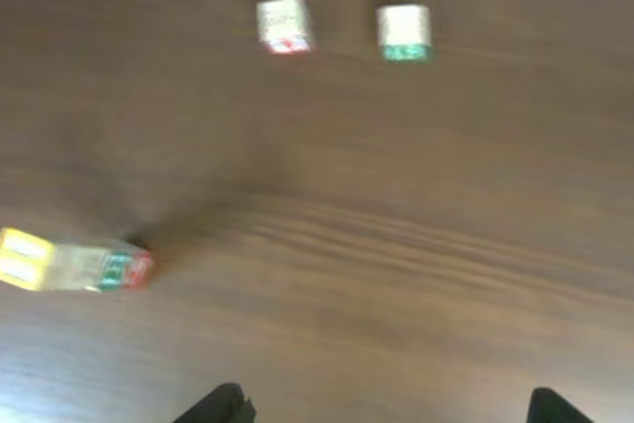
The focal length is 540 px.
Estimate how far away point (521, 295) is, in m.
0.41
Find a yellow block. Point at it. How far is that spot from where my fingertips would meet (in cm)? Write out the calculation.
Where the fingertips would meet: at (381, 413), depth ≈ 9.5 cm
Yellow block: at (22, 252), depth ≈ 31.3 cm
Forward = object depth − fingertip depth = 31.3 − 9.5 = 21.8 cm
Right of the fingertips ≈ -21.3 cm
Down from the fingertips ≈ -1.4 cm
Total distance = √(forward² + right² + down²) = √(21.8² + (-21.3)² + (-1.4)²) = 30.5 cm
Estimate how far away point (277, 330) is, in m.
0.42
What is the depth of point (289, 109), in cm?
43.9
